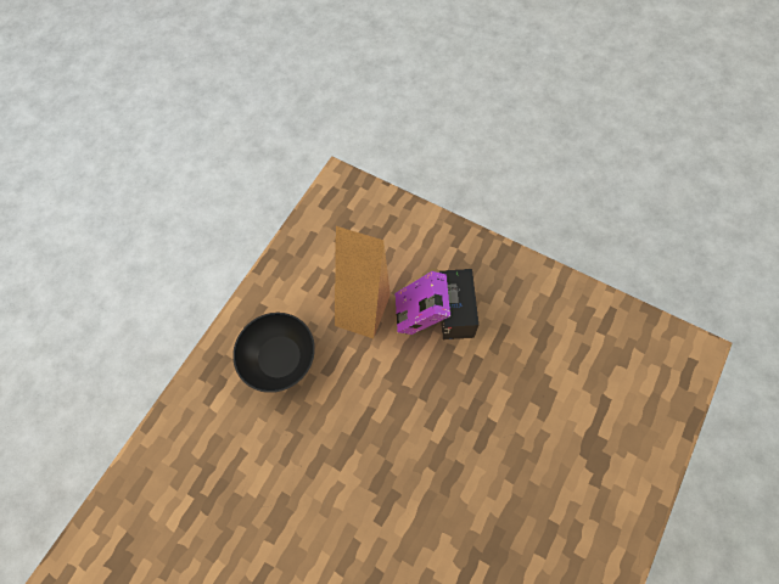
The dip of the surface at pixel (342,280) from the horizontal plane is 68°.
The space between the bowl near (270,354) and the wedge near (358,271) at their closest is 46 mm.
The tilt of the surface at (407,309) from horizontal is 54°.
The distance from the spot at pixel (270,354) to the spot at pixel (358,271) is 212 mm.
